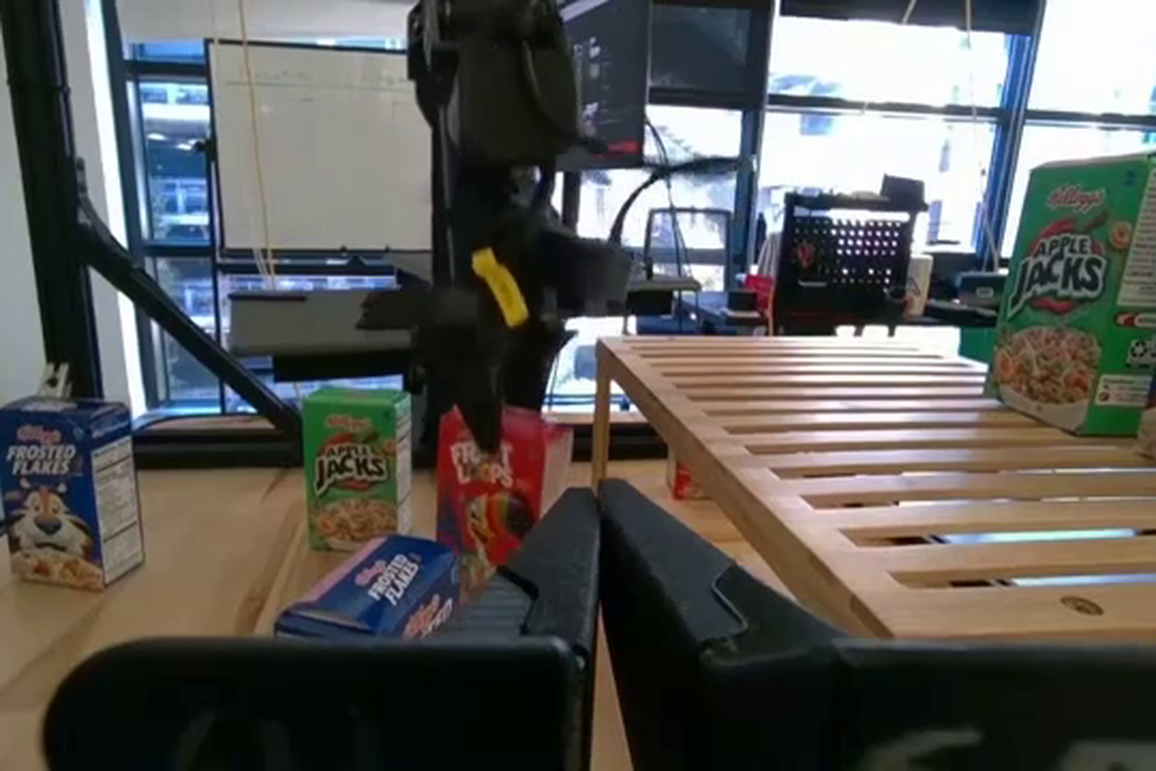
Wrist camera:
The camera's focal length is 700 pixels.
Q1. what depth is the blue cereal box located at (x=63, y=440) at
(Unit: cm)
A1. Somewhere near 45.5 cm.

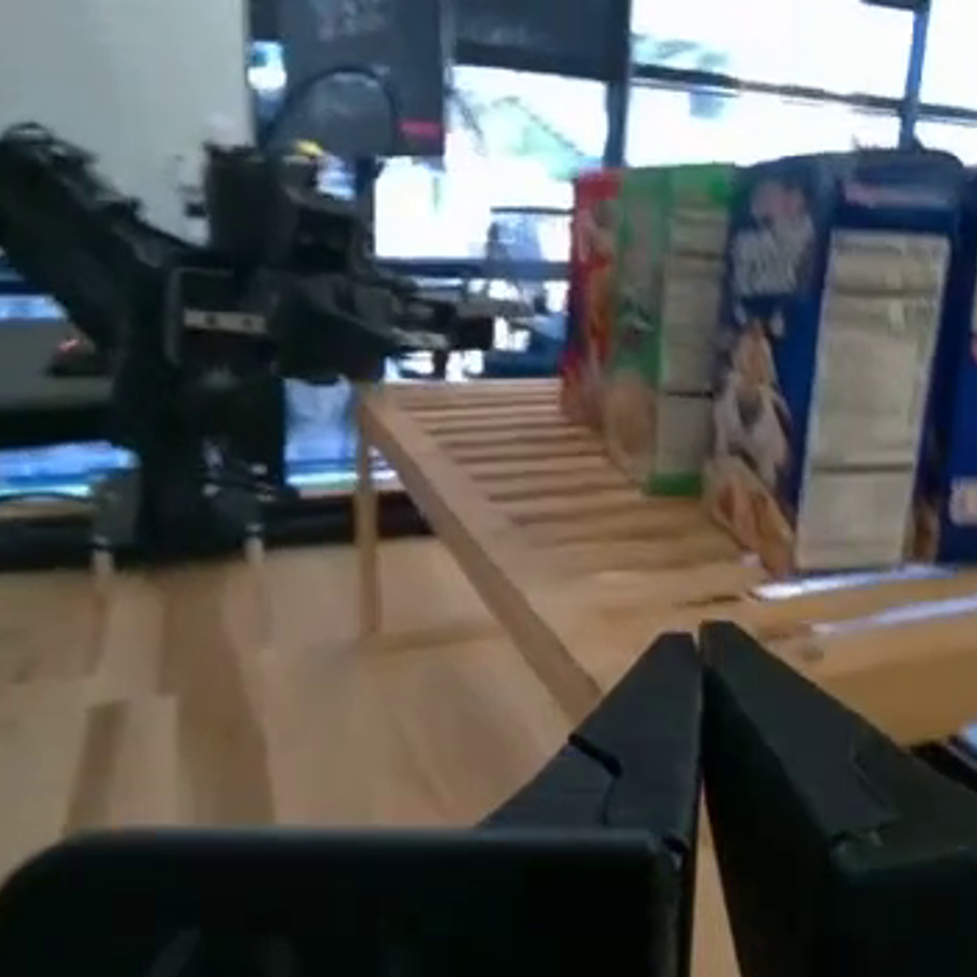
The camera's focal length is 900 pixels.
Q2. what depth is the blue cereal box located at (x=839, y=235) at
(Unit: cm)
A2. Somewhere near 24.2 cm.

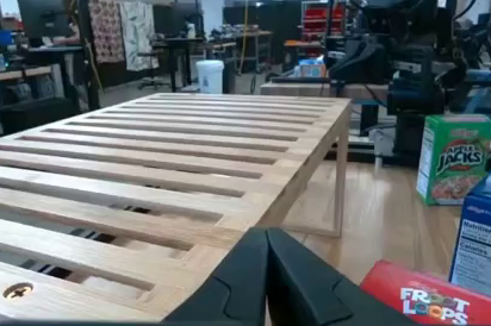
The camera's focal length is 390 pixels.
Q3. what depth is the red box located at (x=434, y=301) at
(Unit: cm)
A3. Somewhere near 17.6 cm.

